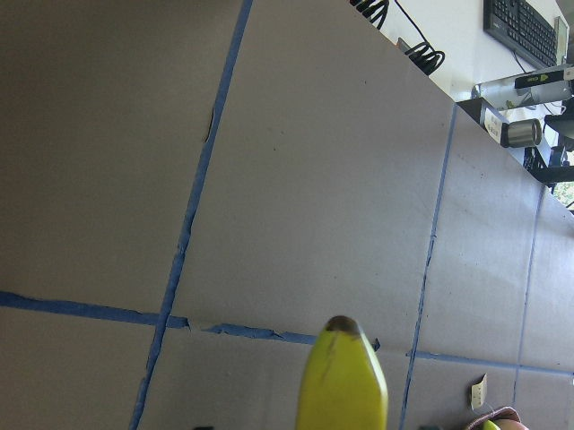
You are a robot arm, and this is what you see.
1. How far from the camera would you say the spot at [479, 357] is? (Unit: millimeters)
~737mm.
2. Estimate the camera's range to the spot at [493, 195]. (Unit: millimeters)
~769mm.
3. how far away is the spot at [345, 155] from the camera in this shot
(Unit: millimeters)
~502mm.
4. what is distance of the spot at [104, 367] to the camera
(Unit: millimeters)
~322mm.
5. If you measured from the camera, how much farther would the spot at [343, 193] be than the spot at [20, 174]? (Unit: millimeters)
~215mm.
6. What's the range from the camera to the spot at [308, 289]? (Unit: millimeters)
~464mm.
